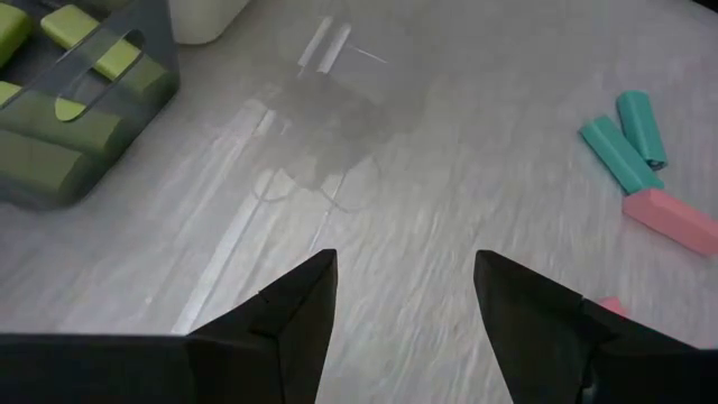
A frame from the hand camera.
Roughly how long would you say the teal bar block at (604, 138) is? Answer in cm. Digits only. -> 6.6
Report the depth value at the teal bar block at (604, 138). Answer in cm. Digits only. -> 29.5
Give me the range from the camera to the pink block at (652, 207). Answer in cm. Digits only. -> 26.9
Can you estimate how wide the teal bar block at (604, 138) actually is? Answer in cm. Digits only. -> 2.5
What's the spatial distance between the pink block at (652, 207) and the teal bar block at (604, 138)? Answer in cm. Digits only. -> 6.5
